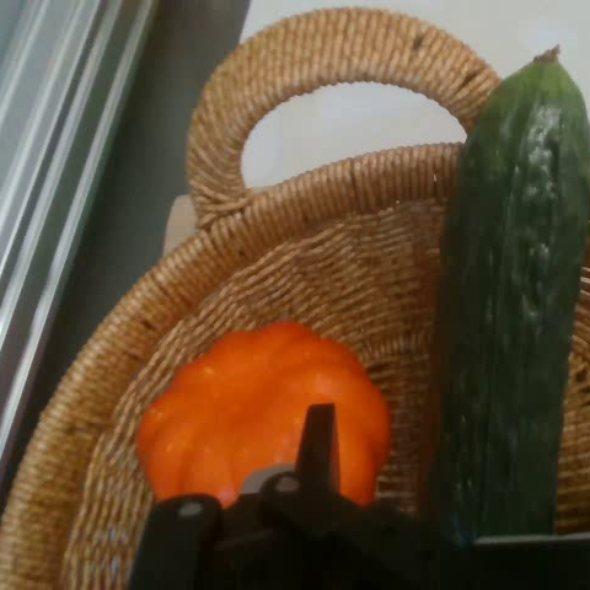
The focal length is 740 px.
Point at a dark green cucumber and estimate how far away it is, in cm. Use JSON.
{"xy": [513, 246], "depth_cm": 19.1}
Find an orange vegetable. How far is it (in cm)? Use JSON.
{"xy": [226, 423], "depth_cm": 22.4}
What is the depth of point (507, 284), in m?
0.191
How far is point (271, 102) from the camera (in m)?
0.211
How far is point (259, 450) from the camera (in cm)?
21.6
